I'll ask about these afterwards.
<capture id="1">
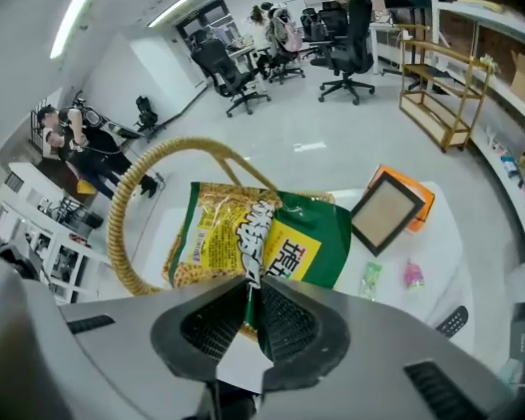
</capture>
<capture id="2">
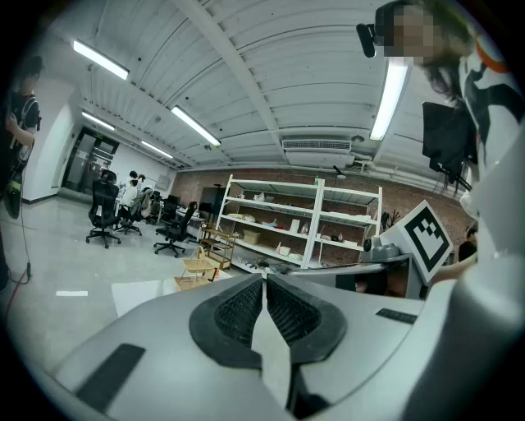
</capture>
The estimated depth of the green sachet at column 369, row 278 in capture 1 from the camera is 0.26 m.
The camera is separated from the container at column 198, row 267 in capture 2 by 0.74 m.
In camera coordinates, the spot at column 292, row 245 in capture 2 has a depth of 2.54 m.
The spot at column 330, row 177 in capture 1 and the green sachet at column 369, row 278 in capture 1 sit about 0.79 m from each other.
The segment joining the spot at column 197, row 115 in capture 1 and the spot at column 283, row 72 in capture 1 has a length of 1.91 m.
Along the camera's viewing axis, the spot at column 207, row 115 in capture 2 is 2.04 m out.
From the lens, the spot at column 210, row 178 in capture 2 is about 4.08 m away.
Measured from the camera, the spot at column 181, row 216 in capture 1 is 0.55 m away.
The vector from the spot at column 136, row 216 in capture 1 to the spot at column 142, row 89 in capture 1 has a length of 3.53 m.
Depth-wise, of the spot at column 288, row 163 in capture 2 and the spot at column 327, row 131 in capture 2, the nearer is the spot at column 327, row 131 in capture 2.
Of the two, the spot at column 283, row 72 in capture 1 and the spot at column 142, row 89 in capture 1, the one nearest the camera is the spot at column 283, row 72 in capture 1.
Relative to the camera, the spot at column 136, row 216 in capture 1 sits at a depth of 1.52 m.
